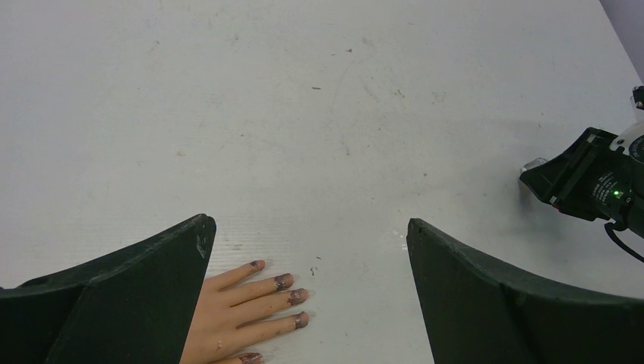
**Question:** depth of the spot at pixel (x=76, y=93)
No need to be exact. Say it as you would aloud.
**Answer:** Three hundred fifty-three millimetres

**Question:** Measure how far the spot at pixel (x=399, y=69) and the spot at pixel (x=575, y=182) are from each other. No need to be exact. Say it as you would aloud.
**Answer:** Two hundred seventy-three millimetres

**Question:** What is the distance between the spot at pixel (x=395, y=52) and the spot at pixel (x=76, y=93), measured point to point? No need to be exact. Say it as you would aloud.
**Answer:** Four hundred twenty-four millimetres

**Question:** Answer this for the image: the spot at pixel (x=395, y=52) closer to the camera than the spot at pixel (x=575, y=182)? Return a boolean.
**Answer:** False

**Question:** Is the gap between the camera and the spot at pixel (x=411, y=341) smaller than 500 millimetres? Return a boolean.
**Answer:** True

**Question:** i need the depth for the spot at pixel (x=399, y=69)
No need to be exact. Say it as you would aloud.
**Answer:** Four hundred ninety-five millimetres

